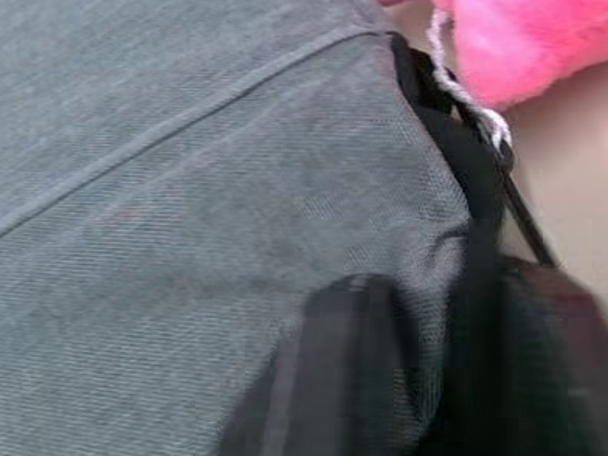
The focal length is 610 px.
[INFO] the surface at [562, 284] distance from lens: 0.078 m.
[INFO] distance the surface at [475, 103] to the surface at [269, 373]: 0.064 m.
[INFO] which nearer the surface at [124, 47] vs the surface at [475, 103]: The surface at [475, 103].
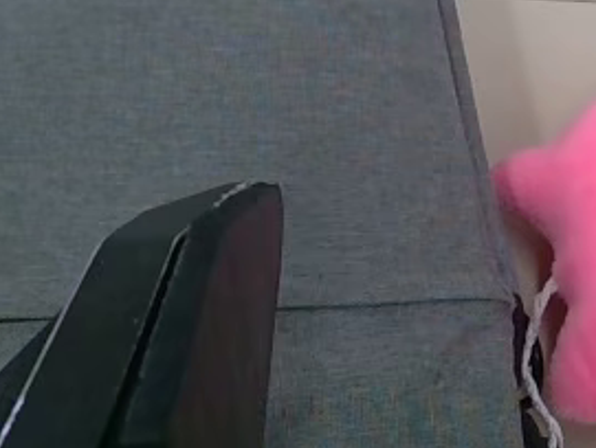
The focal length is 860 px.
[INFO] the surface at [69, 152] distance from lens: 0.227 m.
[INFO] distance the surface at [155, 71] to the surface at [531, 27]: 0.144 m.
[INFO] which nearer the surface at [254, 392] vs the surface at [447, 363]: The surface at [254, 392].
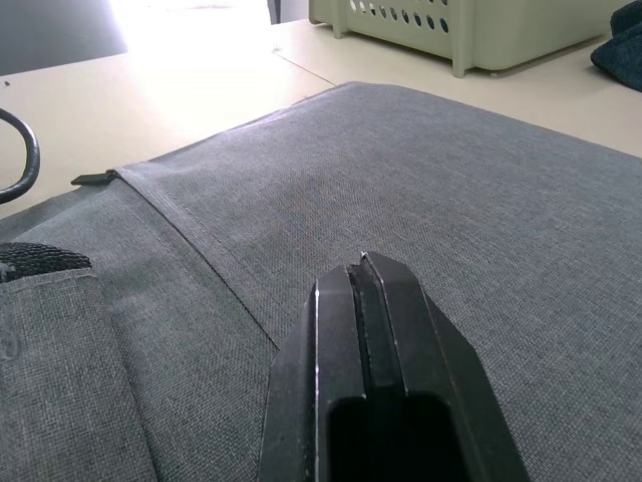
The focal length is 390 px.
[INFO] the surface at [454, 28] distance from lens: 0.350 m.
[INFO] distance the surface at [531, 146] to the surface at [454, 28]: 0.207 m.
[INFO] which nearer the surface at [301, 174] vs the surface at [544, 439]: The surface at [544, 439].
